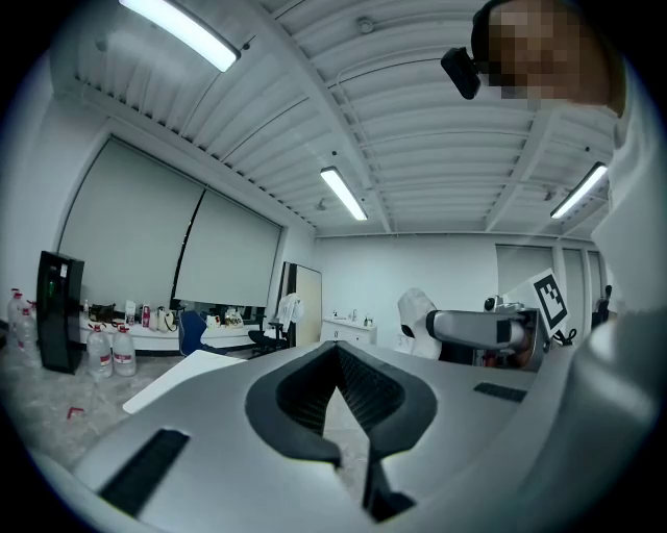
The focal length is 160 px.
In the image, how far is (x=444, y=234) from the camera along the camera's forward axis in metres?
2.893

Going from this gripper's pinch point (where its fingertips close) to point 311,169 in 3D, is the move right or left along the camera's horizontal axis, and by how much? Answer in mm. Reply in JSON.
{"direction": "left", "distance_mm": 343}

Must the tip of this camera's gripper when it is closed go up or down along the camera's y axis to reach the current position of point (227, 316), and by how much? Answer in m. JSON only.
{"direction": "down", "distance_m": 0.906}

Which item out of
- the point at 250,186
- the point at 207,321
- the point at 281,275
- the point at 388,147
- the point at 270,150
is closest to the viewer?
the point at 388,147

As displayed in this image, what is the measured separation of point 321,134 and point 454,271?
3209 mm

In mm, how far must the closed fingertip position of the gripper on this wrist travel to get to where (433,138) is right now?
2091

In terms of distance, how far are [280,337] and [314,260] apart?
230.8 centimetres

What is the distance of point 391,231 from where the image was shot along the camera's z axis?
3.225m

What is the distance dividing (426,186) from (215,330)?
408.9cm

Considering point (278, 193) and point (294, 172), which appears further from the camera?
point (278, 193)

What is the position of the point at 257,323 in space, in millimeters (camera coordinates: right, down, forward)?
(-1680, 1305, 3164)

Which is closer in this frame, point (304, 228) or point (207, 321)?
point (207, 321)

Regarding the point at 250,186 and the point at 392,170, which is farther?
the point at 250,186

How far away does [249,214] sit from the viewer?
2.839 metres

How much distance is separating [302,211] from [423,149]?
2.664 m

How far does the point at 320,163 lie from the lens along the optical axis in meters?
1.959

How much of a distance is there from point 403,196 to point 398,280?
167.3cm

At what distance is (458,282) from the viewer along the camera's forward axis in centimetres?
257.6

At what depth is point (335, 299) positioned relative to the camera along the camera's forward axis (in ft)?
12.148

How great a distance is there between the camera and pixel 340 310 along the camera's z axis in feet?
11.702

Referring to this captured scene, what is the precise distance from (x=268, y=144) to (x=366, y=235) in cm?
278.3

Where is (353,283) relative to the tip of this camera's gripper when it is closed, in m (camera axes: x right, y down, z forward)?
(0.448, 0.392, 3.475)

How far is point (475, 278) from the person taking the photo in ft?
7.961

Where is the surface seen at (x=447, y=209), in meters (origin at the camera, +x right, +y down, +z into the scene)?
(2.068, -0.999, 2.421)

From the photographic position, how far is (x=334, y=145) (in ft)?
5.316

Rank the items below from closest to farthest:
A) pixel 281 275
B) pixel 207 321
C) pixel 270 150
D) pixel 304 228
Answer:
1. pixel 270 150
2. pixel 207 321
3. pixel 281 275
4. pixel 304 228

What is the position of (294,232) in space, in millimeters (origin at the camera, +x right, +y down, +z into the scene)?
(-942, -759, 3643)
